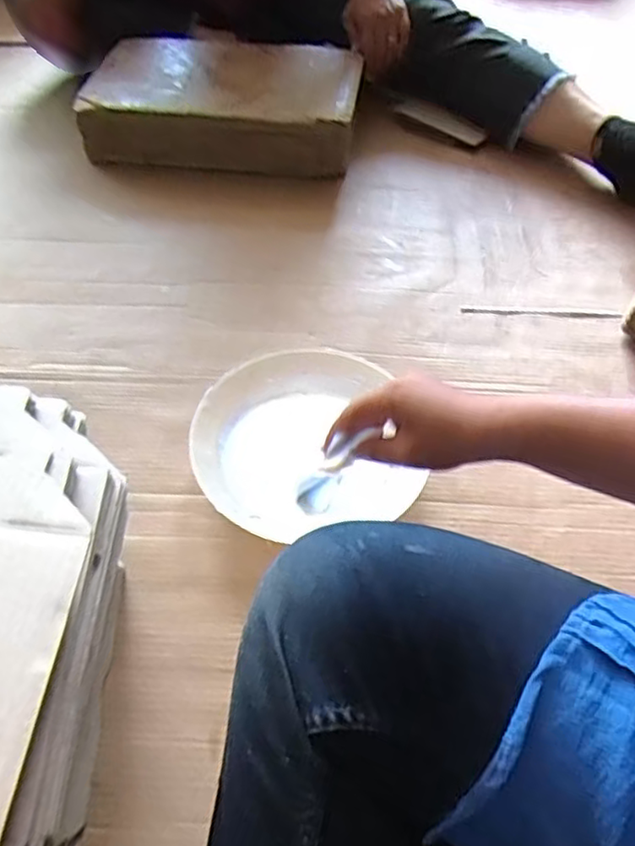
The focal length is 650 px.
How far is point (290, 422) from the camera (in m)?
0.587
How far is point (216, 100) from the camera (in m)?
0.884
